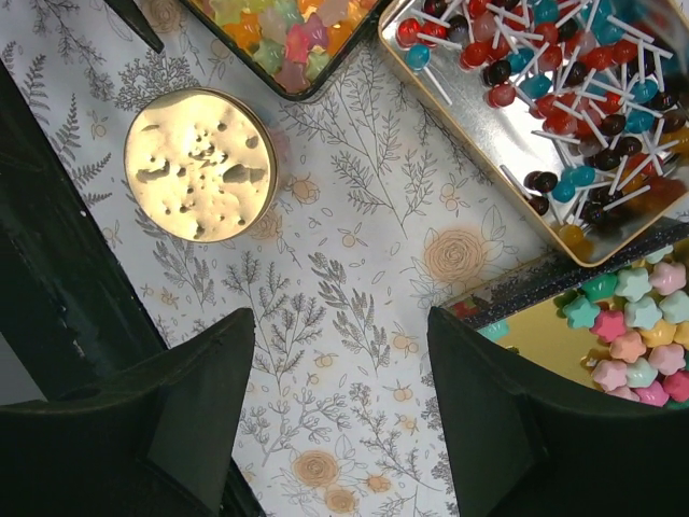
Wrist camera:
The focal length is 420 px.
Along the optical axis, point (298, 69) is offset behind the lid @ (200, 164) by 3 cm.
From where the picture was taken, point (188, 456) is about 9 cm away.
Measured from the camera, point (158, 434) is 7 cm away.
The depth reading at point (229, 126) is 22 cm.
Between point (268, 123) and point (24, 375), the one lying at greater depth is point (24, 375).
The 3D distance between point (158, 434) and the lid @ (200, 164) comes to 18 cm.
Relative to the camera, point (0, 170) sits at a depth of 30 cm.
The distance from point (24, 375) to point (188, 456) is 36 cm.
